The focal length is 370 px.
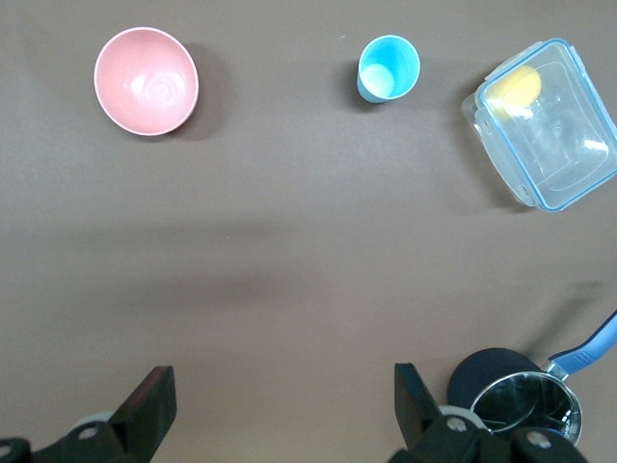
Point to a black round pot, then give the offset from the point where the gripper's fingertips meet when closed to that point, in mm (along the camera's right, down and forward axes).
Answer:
(501, 381), offset (283, 152, 364)

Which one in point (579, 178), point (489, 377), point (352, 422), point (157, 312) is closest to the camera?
point (579, 178)

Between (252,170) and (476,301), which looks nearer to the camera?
(252,170)

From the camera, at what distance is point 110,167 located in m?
0.55

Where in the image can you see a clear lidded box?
(544,122)

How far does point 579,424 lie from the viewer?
54.7 centimetres

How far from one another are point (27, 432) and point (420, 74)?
83.8 cm

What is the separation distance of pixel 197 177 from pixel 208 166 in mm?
24

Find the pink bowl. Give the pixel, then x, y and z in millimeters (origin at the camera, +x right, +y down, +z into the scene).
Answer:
(146, 81), at (-230, -211, 517)

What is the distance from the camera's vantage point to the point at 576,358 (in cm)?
52.2

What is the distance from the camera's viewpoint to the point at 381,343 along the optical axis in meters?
0.60

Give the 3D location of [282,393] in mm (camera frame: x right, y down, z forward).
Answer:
(-46, 262, 609)

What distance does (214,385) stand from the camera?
603 millimetres

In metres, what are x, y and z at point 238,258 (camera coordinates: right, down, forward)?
(-0.110, 0.040, 0.571)

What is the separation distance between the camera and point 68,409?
60.4 cm

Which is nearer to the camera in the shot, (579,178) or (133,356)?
(579,178)

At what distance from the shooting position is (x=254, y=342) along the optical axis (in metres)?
0.59

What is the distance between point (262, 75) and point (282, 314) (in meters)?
0.36

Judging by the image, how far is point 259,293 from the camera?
0.58 metres

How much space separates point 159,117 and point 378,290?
0.41 metres
